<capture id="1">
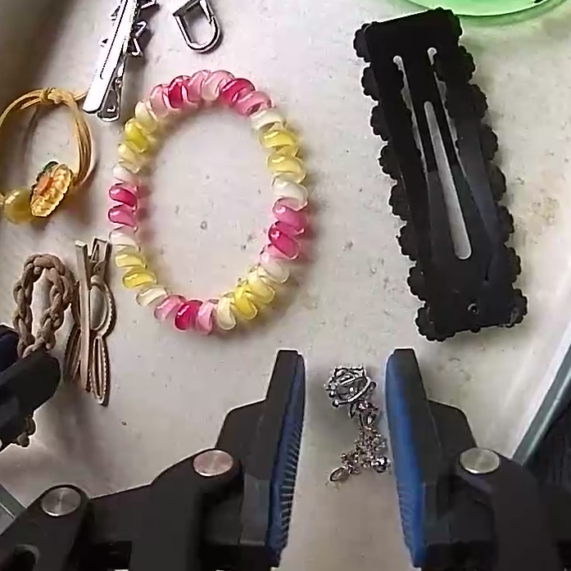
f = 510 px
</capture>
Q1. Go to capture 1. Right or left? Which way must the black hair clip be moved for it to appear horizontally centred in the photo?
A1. left

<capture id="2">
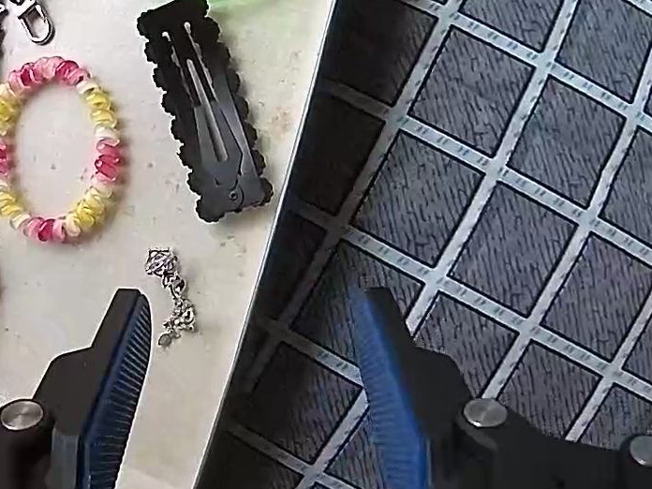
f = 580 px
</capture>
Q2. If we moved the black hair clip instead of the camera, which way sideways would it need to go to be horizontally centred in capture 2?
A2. right

